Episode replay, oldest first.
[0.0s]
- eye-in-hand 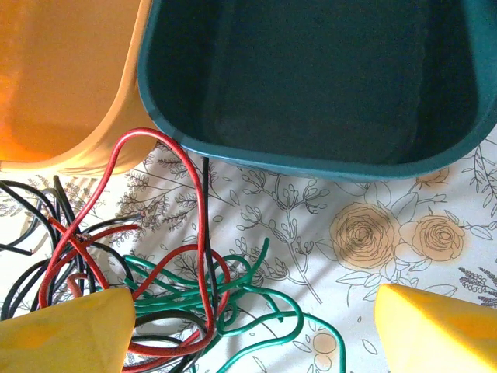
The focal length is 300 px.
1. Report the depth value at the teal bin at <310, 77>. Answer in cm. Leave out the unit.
20.0
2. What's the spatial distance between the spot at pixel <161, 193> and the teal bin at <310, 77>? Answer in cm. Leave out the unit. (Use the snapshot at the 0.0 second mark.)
12.5
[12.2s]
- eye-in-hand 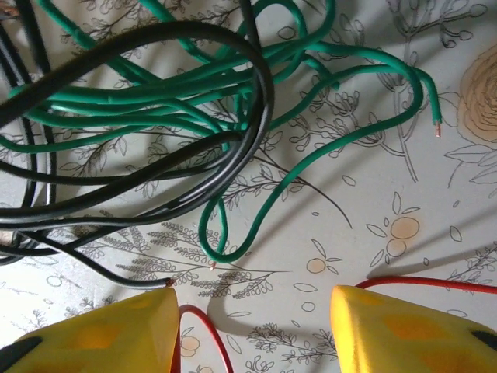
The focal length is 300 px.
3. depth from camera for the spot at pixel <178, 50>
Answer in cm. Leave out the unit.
10.7
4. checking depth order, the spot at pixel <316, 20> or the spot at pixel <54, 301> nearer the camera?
spot at pixel <316, 20>
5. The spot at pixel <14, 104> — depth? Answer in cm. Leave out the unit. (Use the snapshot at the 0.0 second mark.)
23.4
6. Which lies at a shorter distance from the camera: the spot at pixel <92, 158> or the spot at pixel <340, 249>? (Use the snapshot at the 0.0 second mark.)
spot at pixel <92, 158>
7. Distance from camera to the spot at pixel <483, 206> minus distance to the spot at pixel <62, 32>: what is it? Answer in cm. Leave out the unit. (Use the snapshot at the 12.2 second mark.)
2.8
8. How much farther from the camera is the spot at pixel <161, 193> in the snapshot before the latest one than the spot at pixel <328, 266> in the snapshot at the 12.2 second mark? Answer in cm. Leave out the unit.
6.5
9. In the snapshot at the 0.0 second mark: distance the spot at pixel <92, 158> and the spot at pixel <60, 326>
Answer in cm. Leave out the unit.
10.2
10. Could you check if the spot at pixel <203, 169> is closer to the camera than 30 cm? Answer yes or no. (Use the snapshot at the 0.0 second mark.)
Yes
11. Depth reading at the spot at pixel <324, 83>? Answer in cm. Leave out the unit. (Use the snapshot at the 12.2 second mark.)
10.9
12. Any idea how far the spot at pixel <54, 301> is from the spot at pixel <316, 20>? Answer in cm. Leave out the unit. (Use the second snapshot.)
16.2
